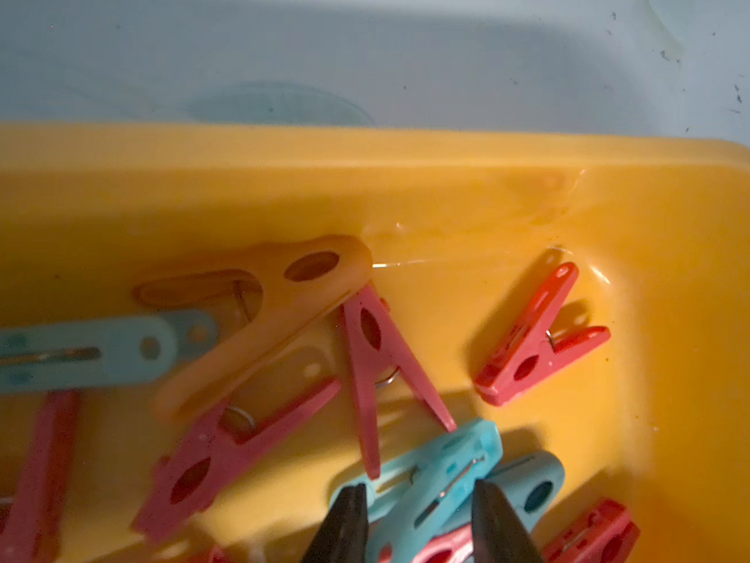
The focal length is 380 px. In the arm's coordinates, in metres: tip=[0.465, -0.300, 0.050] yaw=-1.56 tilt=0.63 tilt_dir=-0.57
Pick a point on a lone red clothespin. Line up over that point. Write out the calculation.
Lone red clothespin: pixel (537, 339)
Spot straight below the gripper: (384, 444)
Offset right in the image: about 0.053 m
Offset up in the image: about 0.029 m
Image right, in the arm's axes = (cos(yaw), sin(yaw)) = (cos(-1.56), sin(-1.56)) = (0.011, -1.000)
Image up, in the arm's axes = (-sin(yaw), cos(yaw)) = (1.000, 0.011)
Move = offset right * image right + offset up * image up = 0.053 * (0.011, -1.000) + 0.029 * (1.000, 0.011) = (0.030, -0.053) m
Goal = tip + move = (0.465, -0.300) + (0.030, -0.053) = (0.495, -0.353) m
Distance to move = sqrt(0.030^2 + (-0.053)^2) = 0.061 m
Already lined up (within 0.02 m)? 0.061 >= 0.02, so no
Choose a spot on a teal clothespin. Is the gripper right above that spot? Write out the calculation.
Teal clothespin: pixel (452, 456)
Spot straight below the gripper: (384, 444)
Offset right in the image: about 0.021 m
Offset up in the image: about -0.003 m
Image right, in the arm's axes = (cos(yaw), sin(yaw)) = (cos(-1.56), sin(-1.56)) = (0.011, -1.000)
Image up, in the arm's axes = (-sin(yaw), cos(yaw)) = (1.000, 0.011)
Move = offset right * image right + offset up * image up = 0.021 * (0.011, -1.000) + (-0.003) * (1.000, 0.011) = (-0.003, -0.021) m
Goal = tip + move = (0.465, -0.300) + (-0.003, -0.021) = (0.462, -0.321) m
Distance to move = sqrt((-0.003)^2 + (-0.021)^2) = 0.021 m
Lined up (within 0.02 m)? 0.021 >= 0.02, so no
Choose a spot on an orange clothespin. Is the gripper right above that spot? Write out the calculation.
Orange clothespin: pixel (269, 321)
Spot straight below the gripper: (384, 444)
Offset right in the image: about -0.035 m
Offset up in the image: about 0.039 m
Image right, in the arm's axes = (cos(yaw), sin(yaw)) = (cos(-1.56), sin(-1.56)) = (0.011, -1.000)
Image up, in the arm's axes = (-sin(yaw), cos(yaw)) = (1.000, 0.011)
Move = offset right * image right + offset up * image up = -0.035 * (0.011, -1.000) + 0.039 * (1.000, 0.011) = (0.039, 0.035) m
Goal = tip + move = (0.465, -0.300) + (0.039, 0.035) = (0.504, -0.265) m
Distance to move = sqrt(0.039^2 + 0.035^2) = 0.052 m
Lined up (within 0.02 m)? 0.052 >= 0.02, so no
